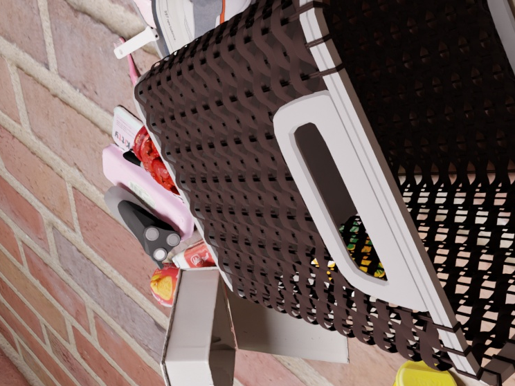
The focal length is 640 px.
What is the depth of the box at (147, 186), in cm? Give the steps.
Opposite edges: (115, 107), (187, 238)
True size ≈ 23.6 cm
Apparent size = sqrt((187 - 115)^2 + (238 - 107)^2) = 149 px
Depth = focal length * true size / apparent size = 640 * 23.6 / 149 = 101.4 cm
